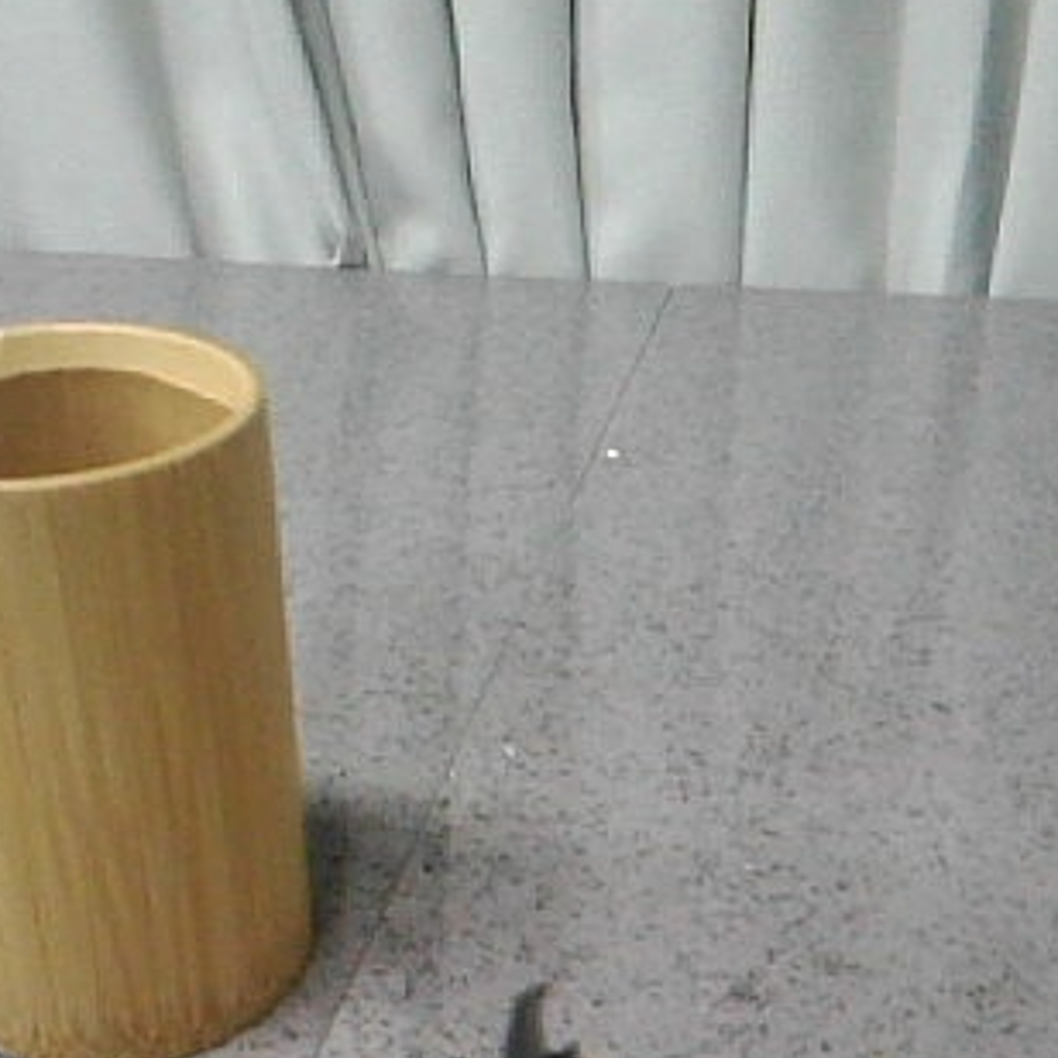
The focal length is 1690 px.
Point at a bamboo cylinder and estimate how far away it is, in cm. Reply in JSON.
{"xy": [46, 486], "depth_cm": 28.1}
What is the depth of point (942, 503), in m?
0.572
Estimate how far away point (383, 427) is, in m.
0.642
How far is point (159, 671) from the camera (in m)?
0.304
